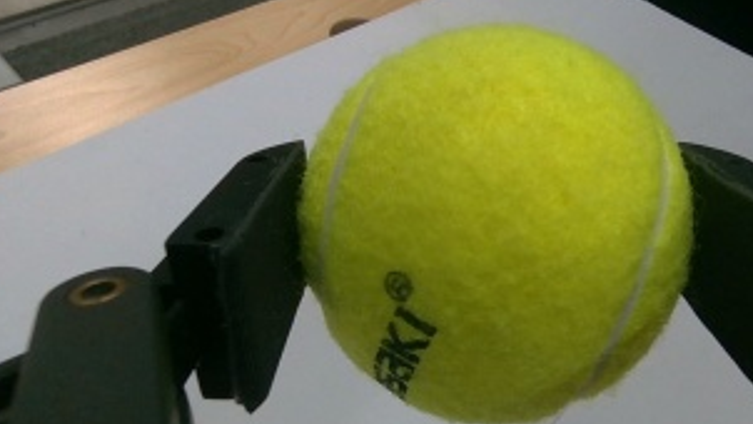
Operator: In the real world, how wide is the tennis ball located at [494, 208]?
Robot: Roughly 5.3 centimetres
